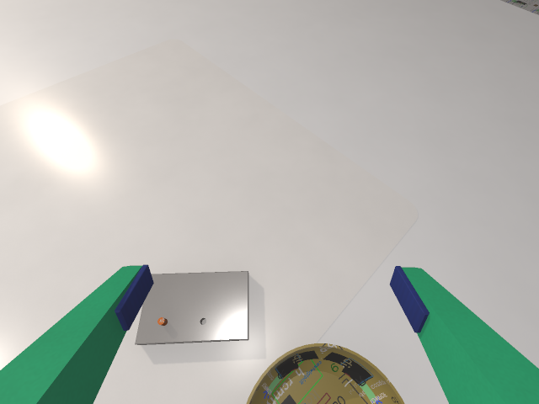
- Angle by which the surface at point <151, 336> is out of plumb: 90°
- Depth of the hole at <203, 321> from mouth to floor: 0.006 metres
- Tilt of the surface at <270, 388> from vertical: 41°
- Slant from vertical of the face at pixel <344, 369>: 41°
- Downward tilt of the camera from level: 59°
